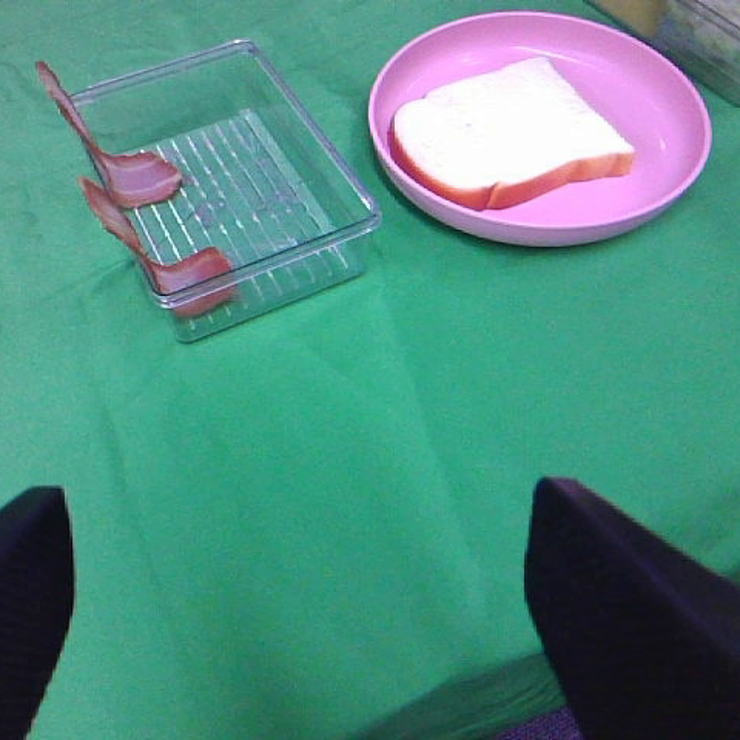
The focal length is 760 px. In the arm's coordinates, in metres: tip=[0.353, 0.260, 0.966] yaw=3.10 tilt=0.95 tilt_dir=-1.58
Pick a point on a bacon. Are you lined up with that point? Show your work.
Bacon: pixel (208, 262)
Spot straight below the gripper: (311, 727)
Error right in the image ≈ -0.057 m
Error up in the image ≈ 0.248 m
Image right, in the arm's axes = (cos(yaw), sin(yaw)) = (cos(3.10), sin(3.10)) = (-0.999, 0.042)
Image up, in the arm's axes = (-sin(yaw), cos(yaw)) = (-0.042, -0.999)
Move = error right × image right + error up × image up = -0.057 × (-0.999, 0.042) + 0.248 × (-0.042, -0.999) = (0.047, -0.250) m
Goal = tip + move = (0.353, 0.260) + (0.047, -0.250) = (0.400, 0.010) m
Length of the move = √(0.047² + (-0.250)²) = 0.254 m
Lined up (within 0.02 m)? 0.254 ≥ 0.02, so no
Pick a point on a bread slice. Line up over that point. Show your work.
Bread slice: pixel (492, 139)
Spot straight below the gripper: (311, 727)
Error right in the image ≈ 0.118 m
Error up in the image ≈ 0.325 m
Image right, in the arm's axes = (cos(yaw), sin(yaw)) = (cos(3.10), sin(3.10)) = (-0.999, 0.042)
Image up, in the arm's axes = (-sin(yaw), cos(yaw)) = (-0.042, -0.999)
Move = error right × image right + error up × image up = 0.118 × (-0.999, 0.042) + 0.325 × (-0.042, -0.999) = (-0.132, -0.320) m
Goal = tip + move = (0.353, 0.260) + (-0.132, -0.320) = (0.221, -0.060) m
Length of the move = √((-0.132)² + (-0.320)²) = 0.346 m
Lined up to begin with (within 0.02 m)? 0.346 ≥ 0.02, so no
